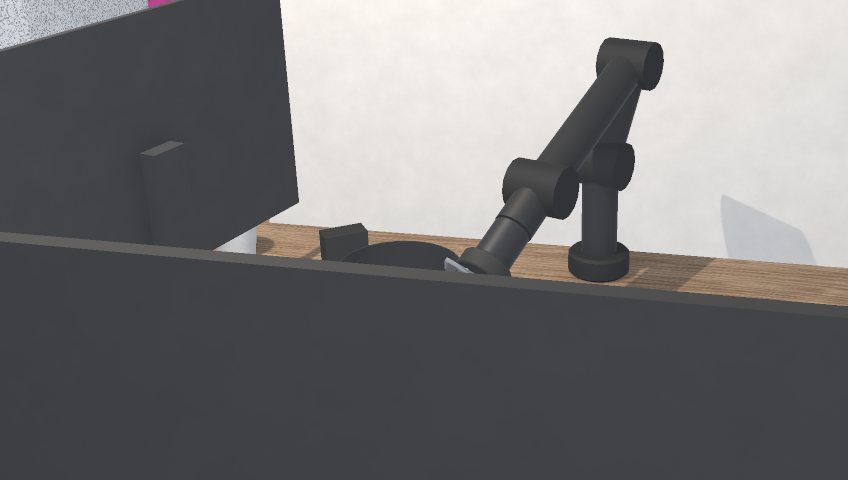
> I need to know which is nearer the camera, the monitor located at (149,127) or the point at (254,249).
The monitor located at (149,127)
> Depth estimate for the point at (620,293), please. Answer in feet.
2.8 feet
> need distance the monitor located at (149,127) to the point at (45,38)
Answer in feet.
0.6 feet
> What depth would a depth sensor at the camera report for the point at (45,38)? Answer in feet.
4.1 feet
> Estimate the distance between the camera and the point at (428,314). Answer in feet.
3.0 feet
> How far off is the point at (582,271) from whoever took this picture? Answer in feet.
5.3 feet
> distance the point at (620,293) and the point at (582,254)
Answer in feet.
2.5 feet
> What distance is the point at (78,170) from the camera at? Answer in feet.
4.3 feet
